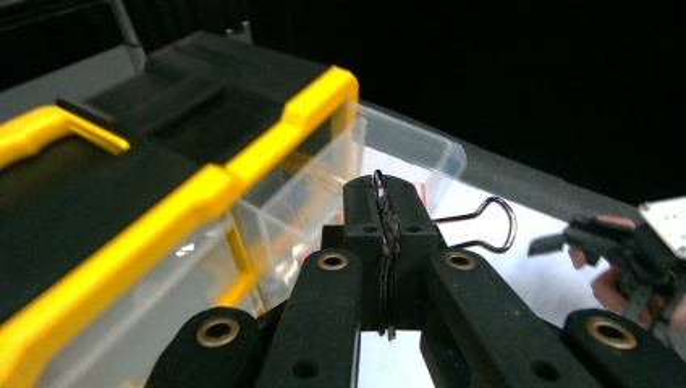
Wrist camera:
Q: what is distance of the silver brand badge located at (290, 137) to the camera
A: This photo doesn't show any silver brand badge.
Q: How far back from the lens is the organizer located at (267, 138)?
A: 20.7 cm
